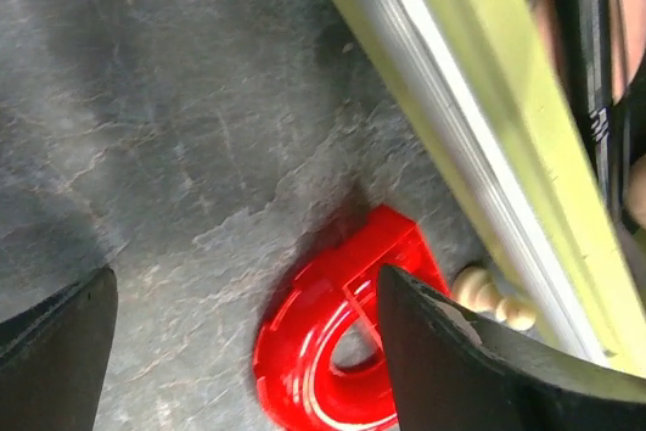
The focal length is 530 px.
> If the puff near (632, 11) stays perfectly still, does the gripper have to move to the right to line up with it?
Yep.
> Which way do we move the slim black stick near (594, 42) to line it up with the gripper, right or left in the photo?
Left.
